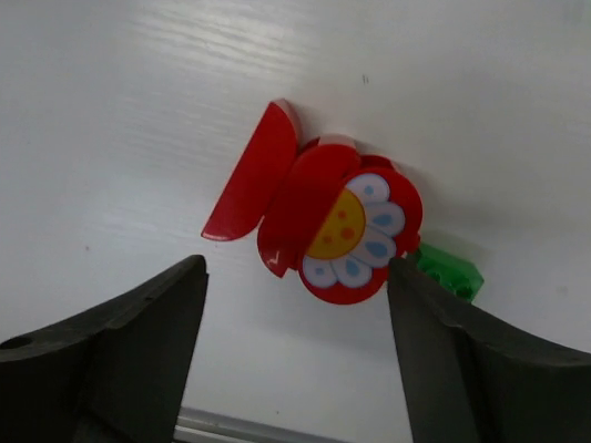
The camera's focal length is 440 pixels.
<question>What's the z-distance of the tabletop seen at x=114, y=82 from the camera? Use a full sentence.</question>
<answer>The image puts the tabletop seen at x=114, y=82 at a depth of 0.199 metres.</answer>
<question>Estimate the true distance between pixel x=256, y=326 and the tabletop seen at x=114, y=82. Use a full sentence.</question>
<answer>The estimated distance from the tabletop seen at x=114, y=82 to pixel x=256, y=326 is 0.138 metres.</answer>
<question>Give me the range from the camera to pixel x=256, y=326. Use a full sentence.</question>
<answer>The scene depth at pixel x=256, y=326 is 0.231 metres.</answer>
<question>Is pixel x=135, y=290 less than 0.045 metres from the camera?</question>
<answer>No</answer>
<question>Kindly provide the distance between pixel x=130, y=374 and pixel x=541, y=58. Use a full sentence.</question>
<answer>In the real scene, pixel x=130, y=374 and pixel x=541, y=58 are separated by 0.192 metres, point to point.</answer>
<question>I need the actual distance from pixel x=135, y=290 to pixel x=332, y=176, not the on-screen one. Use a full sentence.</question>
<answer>The distance from pixel x=135, y=290 to pixel x=332, y=176 is 0.088 metres.</answer>
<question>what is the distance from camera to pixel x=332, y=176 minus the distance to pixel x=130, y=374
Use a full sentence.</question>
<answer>Pixel x=332, y=176 is farther from the camera than pixel x=130, y=374 by 0.079 metres.</answer>
